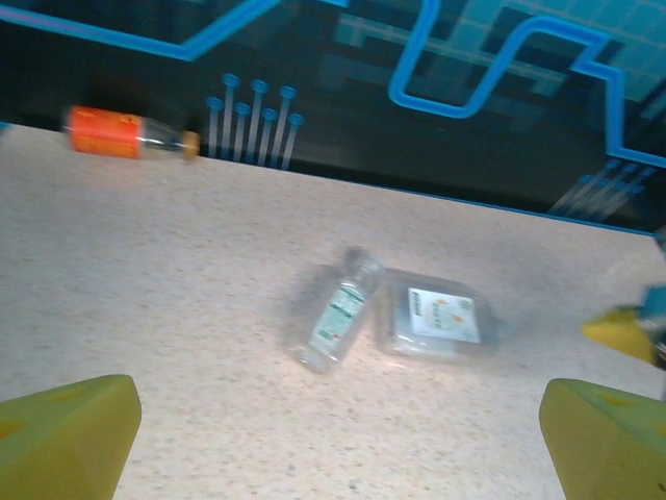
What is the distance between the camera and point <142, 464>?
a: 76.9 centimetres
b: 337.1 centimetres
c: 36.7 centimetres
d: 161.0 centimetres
c
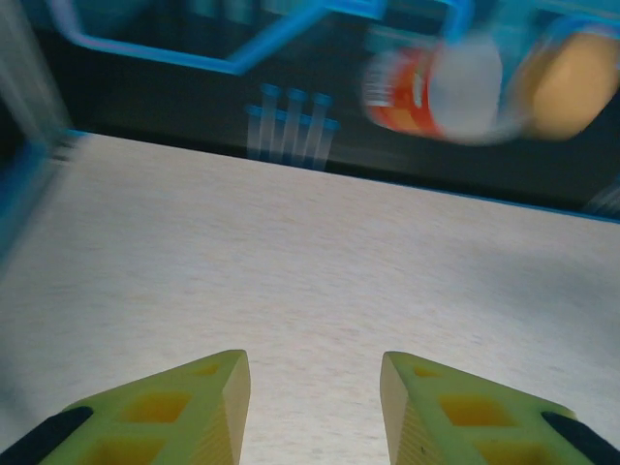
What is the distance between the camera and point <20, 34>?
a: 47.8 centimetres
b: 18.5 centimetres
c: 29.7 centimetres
a
